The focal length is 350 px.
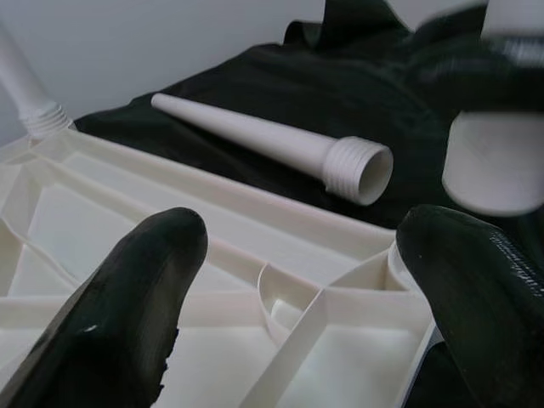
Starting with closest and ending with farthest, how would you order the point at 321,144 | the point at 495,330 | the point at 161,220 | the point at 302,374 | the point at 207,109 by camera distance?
the point at 495,330 → the point at 161,220 → the point at 302,374 → the point at 321,144 → the point at 207,109

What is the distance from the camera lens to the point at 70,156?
366mm

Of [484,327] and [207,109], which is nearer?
[484,327]

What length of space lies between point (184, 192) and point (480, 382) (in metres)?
0.235

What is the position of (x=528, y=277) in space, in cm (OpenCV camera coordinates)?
(4.5, 1.3, 6.1)

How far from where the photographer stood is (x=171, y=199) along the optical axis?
0.872ft

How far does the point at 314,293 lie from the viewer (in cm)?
17.3

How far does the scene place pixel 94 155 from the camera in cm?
34.0

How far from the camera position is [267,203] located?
22.4cm

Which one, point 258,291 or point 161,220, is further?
point 258,291

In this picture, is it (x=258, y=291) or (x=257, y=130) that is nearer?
(x=258, y=291)

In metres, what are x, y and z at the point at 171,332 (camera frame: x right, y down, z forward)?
(-0.023, 0.028, 0.075)

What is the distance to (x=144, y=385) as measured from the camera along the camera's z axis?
0.063m

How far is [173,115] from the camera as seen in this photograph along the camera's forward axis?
399mm

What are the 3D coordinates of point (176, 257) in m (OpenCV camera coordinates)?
(-0.022, 0.012, 0.078)

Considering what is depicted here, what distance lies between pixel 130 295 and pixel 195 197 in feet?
0.682

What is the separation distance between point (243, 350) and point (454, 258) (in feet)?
0.406

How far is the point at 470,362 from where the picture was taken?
0.070 meters

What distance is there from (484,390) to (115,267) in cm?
7.5

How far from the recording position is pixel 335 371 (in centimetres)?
15.3

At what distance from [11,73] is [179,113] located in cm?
18.7

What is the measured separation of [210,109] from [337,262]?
0.219m

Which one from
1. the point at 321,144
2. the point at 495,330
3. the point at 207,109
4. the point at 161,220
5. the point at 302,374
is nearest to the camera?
the point at 495,330
